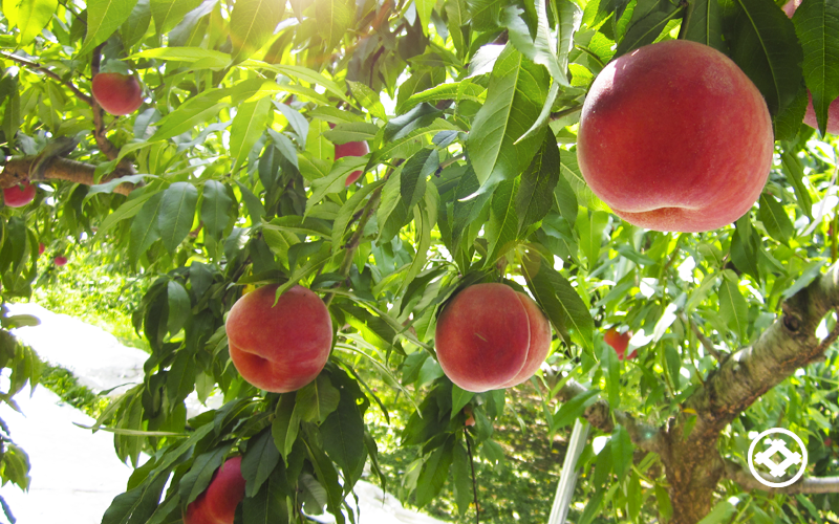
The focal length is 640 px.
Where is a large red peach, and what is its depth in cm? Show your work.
Pixel: (675, 138)
Opposite edges: (592, 86), (759, 191)
Size in pixels = √((759 − 592)² + (191 − 86)²) = 197 px
True size ≈ 8.3 cm
Distance = focal length × true size / size in pixels = 640 × 8.3 / 197 = 27.0 cm
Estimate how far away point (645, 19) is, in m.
0.279
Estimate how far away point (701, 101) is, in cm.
26.2
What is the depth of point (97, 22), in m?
0.291
